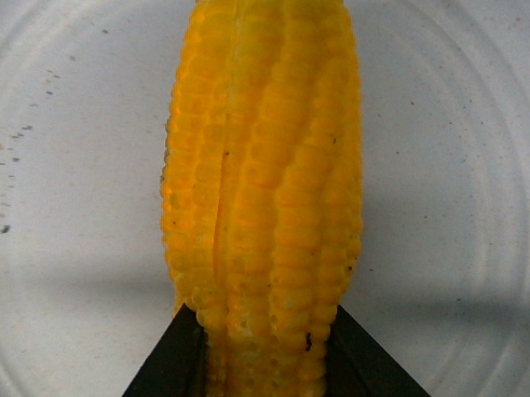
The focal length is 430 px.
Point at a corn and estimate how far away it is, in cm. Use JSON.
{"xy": [261, 186], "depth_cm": 7.8}
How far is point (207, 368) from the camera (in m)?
0.082
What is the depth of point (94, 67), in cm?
13.6
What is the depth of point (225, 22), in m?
0.084
